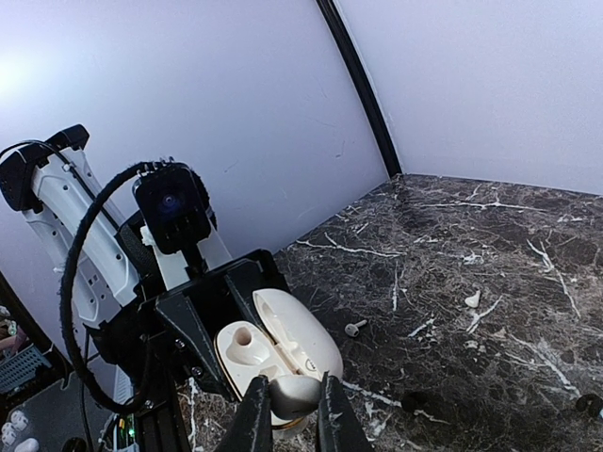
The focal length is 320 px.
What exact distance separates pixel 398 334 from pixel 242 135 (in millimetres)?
536

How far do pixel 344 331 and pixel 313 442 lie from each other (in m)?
0.37

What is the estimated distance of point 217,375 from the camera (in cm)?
12.7

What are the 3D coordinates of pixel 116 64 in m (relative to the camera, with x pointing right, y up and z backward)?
(-0.370, 0.340, -0.550)

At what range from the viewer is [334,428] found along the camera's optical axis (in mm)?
64

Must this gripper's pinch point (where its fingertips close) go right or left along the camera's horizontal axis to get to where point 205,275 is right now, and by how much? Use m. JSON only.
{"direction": "left", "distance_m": 0.058}

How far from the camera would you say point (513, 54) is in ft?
1.39

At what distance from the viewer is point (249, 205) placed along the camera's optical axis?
737 mm

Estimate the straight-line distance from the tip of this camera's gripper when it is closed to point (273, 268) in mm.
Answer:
132

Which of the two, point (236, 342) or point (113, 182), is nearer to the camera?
point (236, 342)

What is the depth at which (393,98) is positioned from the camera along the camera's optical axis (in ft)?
2.48

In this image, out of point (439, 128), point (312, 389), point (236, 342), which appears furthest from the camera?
point (439, 128)

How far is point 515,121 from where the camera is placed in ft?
1.62

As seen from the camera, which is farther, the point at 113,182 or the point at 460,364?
the point at 460,364

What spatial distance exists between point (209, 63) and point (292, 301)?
67.5 cm

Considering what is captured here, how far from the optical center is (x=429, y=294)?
403mm

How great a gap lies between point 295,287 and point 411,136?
50.7cm

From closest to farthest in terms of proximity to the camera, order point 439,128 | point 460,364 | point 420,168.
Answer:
point 460,364 → point 439,128 → point 420,168

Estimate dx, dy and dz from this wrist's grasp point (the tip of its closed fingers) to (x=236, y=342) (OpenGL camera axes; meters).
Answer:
(-0.024, 0.004, -0.034)

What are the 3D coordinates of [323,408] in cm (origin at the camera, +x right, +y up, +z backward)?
(0.8, -4.6, -7.3)

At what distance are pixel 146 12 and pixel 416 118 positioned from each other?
2.234 ft

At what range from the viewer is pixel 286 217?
78.3 centimetres

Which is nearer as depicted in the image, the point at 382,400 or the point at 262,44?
the point at 382,400

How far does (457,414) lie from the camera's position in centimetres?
23.9

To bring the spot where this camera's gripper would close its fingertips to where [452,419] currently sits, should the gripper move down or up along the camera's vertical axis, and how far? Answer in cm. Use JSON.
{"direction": "down", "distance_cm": 12.7}

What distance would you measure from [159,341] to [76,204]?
193 millimetres

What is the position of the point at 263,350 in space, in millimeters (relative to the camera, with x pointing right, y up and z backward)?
(-12, -49, -122)
